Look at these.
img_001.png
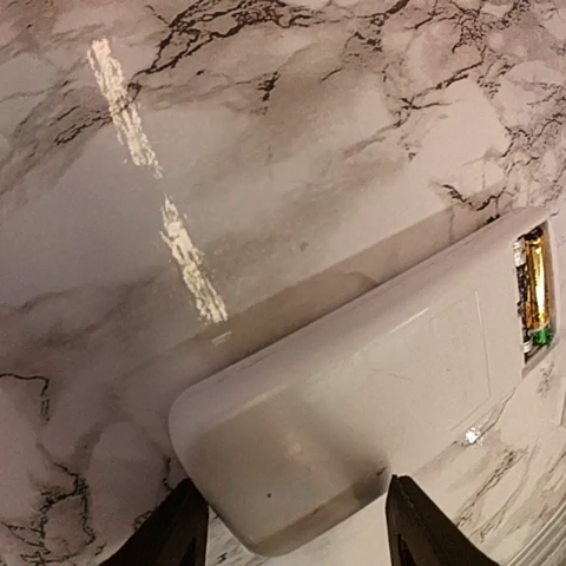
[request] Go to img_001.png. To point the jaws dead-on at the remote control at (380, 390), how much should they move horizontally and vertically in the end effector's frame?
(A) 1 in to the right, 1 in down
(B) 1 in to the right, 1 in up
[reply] B
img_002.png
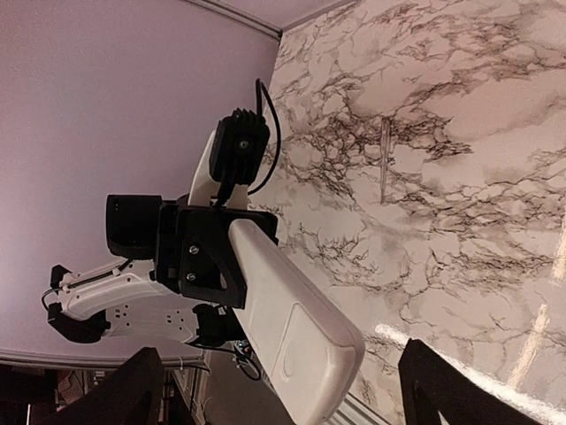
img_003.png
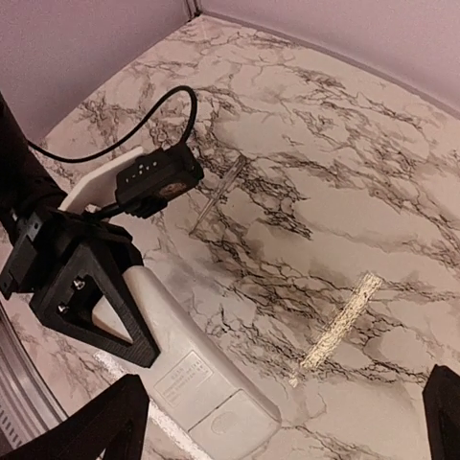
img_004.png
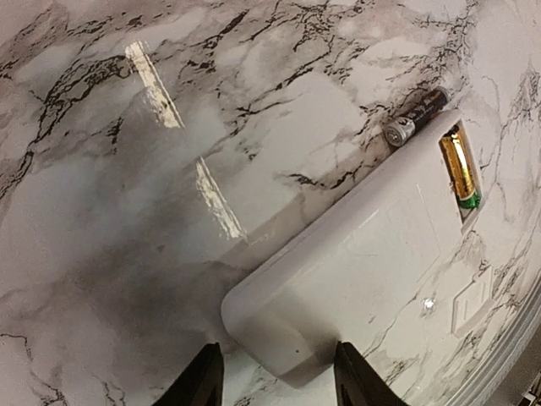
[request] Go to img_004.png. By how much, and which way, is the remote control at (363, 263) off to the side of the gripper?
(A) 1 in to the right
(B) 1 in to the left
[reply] A
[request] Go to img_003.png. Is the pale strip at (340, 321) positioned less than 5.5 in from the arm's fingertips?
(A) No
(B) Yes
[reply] A
